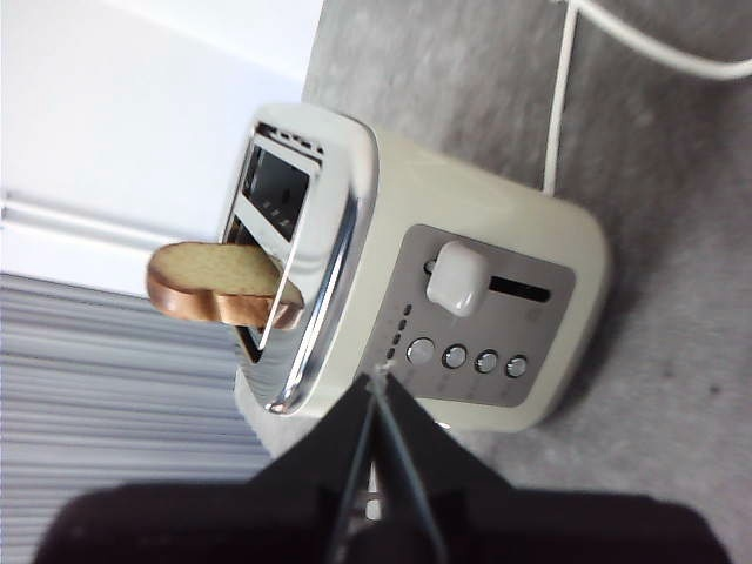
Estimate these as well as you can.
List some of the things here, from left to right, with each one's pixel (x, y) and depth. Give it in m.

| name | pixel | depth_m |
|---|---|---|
| bread slice | [235, 284] | 0.306 |
| cream toaster | [481, 293] | 0.218 |

